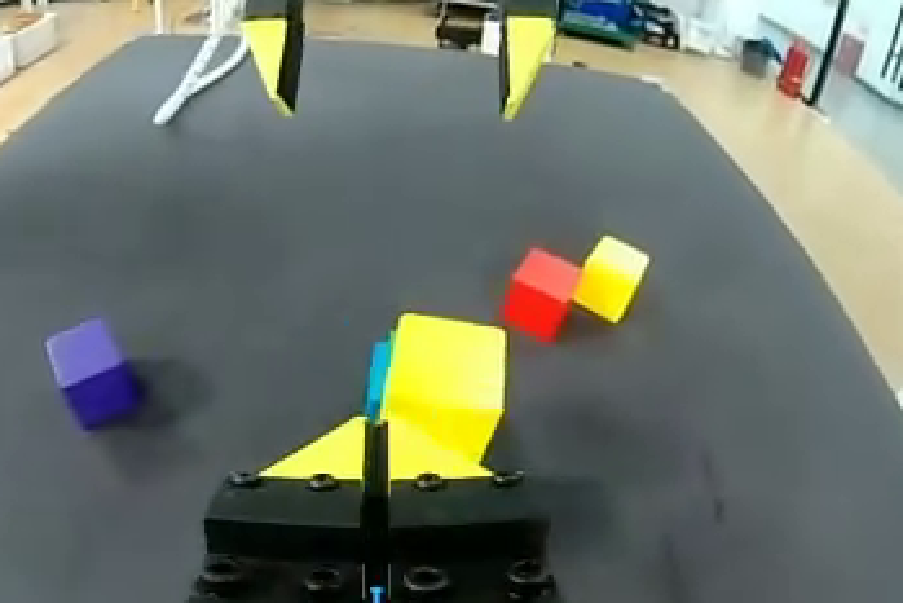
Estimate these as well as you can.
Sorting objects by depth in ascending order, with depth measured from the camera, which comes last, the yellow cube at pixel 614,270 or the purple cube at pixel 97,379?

the yellow cube

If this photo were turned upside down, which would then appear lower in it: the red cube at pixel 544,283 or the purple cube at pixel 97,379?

the red cube

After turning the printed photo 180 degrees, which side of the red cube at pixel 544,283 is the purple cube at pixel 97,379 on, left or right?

right

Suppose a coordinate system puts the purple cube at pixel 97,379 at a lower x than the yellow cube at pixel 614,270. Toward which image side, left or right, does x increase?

right

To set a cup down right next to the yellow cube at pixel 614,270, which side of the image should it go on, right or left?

right

